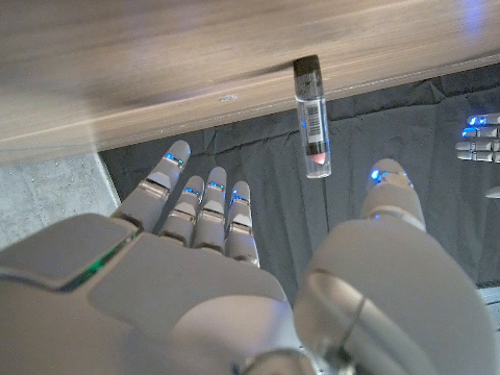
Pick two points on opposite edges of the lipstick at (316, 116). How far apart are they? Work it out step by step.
True size ≈ 1.8 cm
Opposite edges: (298, 119), (326, 115)
Size in pixels = √((326 - 298)² + (119 - 115)²) = 28 px
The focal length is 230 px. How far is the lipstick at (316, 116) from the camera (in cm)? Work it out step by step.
Depth = focal length × true size / size in pixels = 230 × 1.8 / 28 = 14.8 cm
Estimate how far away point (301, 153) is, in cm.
82.6
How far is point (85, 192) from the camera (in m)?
0.751
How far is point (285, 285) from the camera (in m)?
1.051
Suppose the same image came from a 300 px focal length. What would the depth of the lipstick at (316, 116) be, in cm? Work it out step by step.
Depth = focal length × true size / size in pixels = 300 × 1.8 / 28 = 19.3 cm
